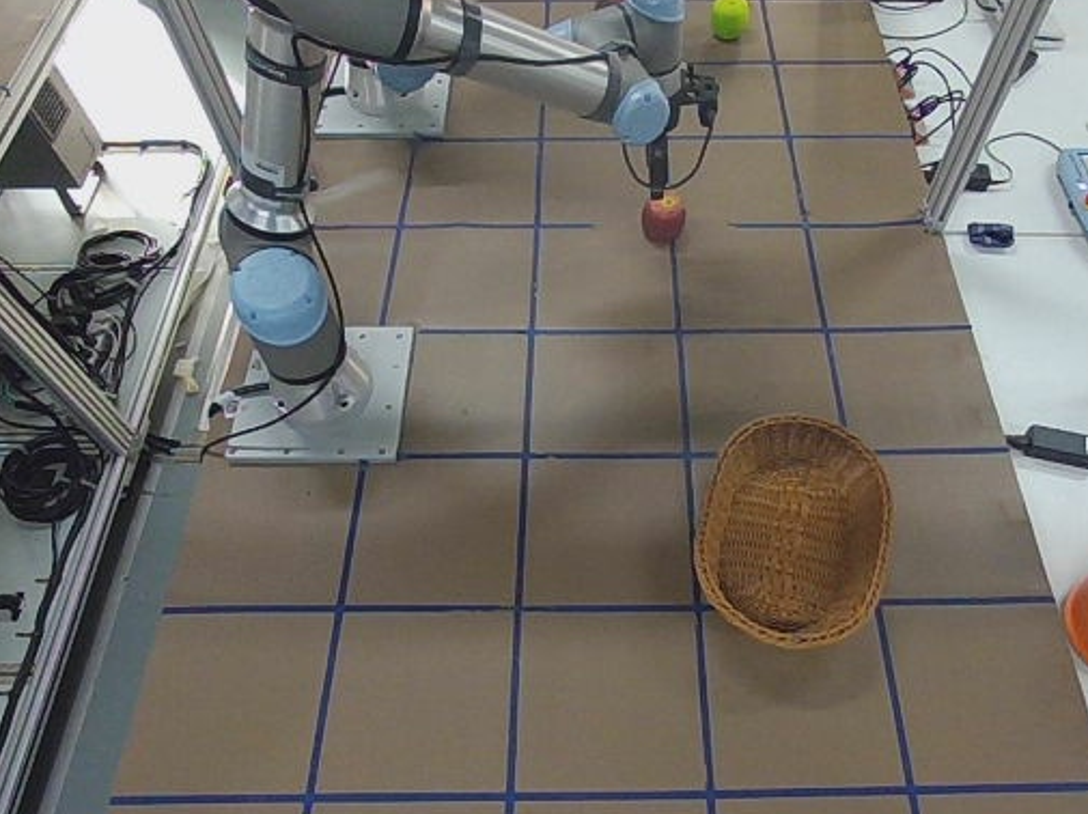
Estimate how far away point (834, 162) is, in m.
1.502
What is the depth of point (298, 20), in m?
0.794
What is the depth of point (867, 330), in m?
1.301
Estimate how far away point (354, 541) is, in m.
1.115
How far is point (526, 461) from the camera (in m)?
1.180
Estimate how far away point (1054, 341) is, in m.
1.387
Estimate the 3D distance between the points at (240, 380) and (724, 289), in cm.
80.0
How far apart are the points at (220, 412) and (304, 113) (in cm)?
47.3
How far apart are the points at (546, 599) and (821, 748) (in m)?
0.395
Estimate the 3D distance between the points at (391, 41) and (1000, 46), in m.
0.866
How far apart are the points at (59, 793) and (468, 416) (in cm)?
132.8
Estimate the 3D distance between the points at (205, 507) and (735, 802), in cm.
83.3
